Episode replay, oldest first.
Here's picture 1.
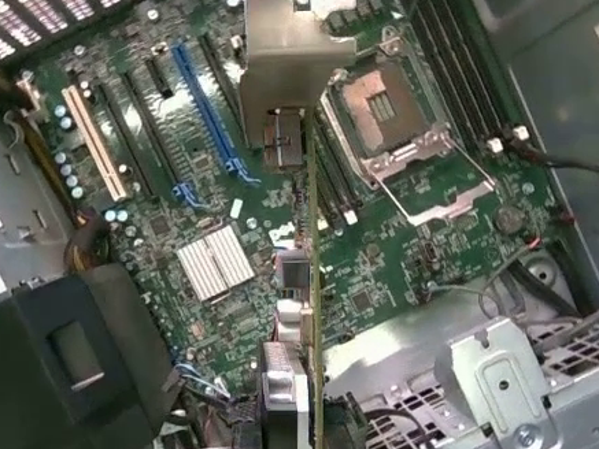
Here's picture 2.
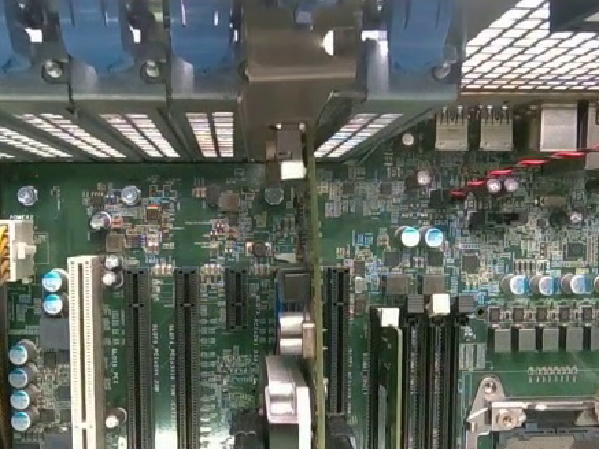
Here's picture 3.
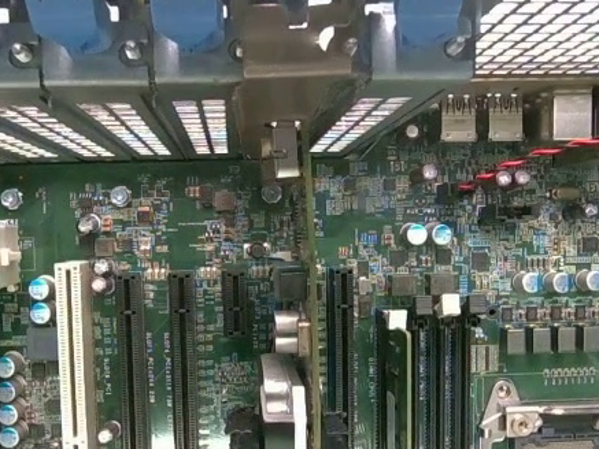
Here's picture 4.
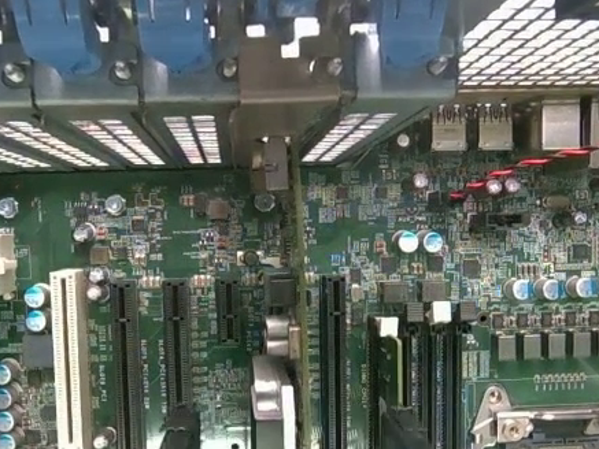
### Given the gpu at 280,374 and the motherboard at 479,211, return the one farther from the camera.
motherboard

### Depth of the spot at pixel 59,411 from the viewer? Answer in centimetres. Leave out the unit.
19.0

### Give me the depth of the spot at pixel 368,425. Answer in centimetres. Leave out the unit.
21.7

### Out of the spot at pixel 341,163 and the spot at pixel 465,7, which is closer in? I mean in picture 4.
spot at pixel 465,7

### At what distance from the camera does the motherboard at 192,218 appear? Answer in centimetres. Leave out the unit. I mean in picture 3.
20.8

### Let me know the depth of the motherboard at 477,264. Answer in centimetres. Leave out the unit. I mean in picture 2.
23.2

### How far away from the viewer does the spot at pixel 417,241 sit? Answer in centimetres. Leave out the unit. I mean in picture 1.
40.4

